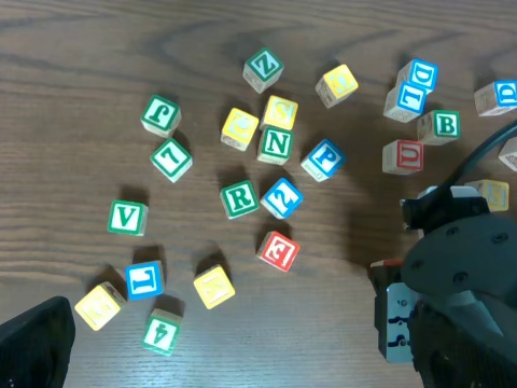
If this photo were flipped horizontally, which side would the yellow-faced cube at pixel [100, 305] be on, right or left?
Right.
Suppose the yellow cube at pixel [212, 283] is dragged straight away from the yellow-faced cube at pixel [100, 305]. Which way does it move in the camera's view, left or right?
Right.
